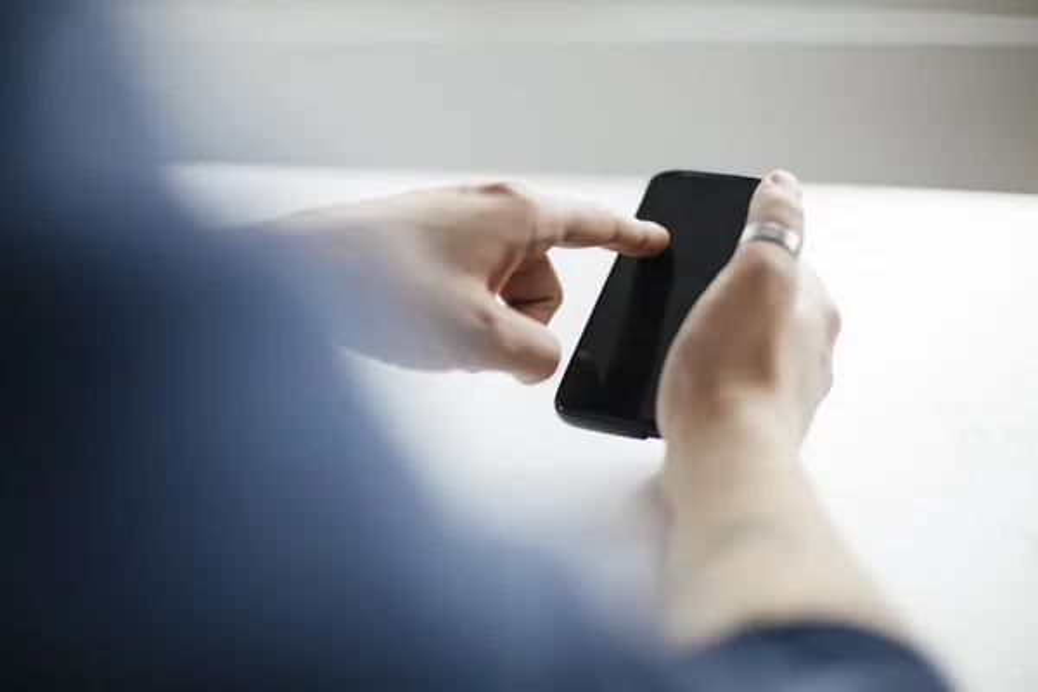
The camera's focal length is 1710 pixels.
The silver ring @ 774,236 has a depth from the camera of 605 millimetres.
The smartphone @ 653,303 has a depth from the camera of 657 millimetres.
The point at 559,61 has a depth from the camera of 798 millimetres.
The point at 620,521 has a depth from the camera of 602 millimetres.
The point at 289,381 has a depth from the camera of 434 millimetres.
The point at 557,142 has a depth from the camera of 774 millimetres.
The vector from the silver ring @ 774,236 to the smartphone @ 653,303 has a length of 69 millimetres.
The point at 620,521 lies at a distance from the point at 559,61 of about 277 millimetres.
